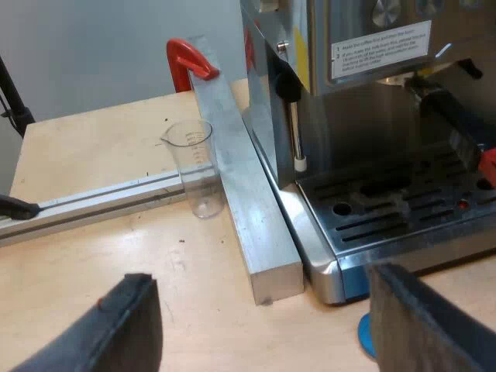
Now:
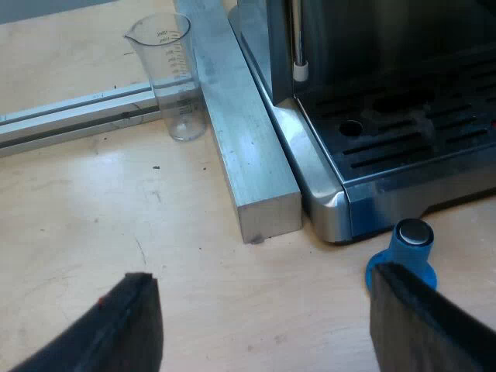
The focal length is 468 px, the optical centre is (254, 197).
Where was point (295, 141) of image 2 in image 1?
[297, 219]
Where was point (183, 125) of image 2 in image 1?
[204, 205]
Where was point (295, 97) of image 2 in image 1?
[297, 183]
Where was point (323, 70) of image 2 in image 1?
[319, 161]
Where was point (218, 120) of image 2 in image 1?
[233, 202]
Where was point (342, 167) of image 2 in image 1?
[335, 240]
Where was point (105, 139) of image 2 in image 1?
[139, 217]
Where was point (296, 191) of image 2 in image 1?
[298, 260]
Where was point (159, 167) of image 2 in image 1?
[184, 241]
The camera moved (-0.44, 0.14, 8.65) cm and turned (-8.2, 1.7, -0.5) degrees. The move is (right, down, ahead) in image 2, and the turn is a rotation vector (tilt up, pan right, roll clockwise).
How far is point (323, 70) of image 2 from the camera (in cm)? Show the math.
Same point in image 1: (319, 161)
Lens distortion: small
Corrected for the turn = (319, 161) rotated by (8.2, -1.7, 0.5) degrees = (307, 93)
Shift in y = 93 − 70 = 23 px
Pixels from centre = 93 − 197 = -104 px
Depth = (focal length × move down − pixels from centre × move ahead) ÷ shift = (468 × 0.14 − (-104) × 8.65) ÷ 23 = (65.52 − (-899.6)) ÷ 23 = 965.12 ÷ 23 = 42.0 cm
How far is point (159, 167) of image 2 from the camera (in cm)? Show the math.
Same point in image 1: (184, 241)
Lens distortion: small
Corrected for the turn = (184, 241) rotated by (8.2, -1.7, 0.5) degrees = (170, 173)
Shift in x = 170 − 159 = 11 px
Pixels from centre = 170 − 254 = -84 px
Depth = (focal length × move right − pixels from centre × move ahead) ÷ shift = (468 × (-0.44) − (-84) × 8.65) ÷ 11 = (-205.92 − (-726.6)) ÷ 11 = 520.68 ÷ 11 = 47.3 cm
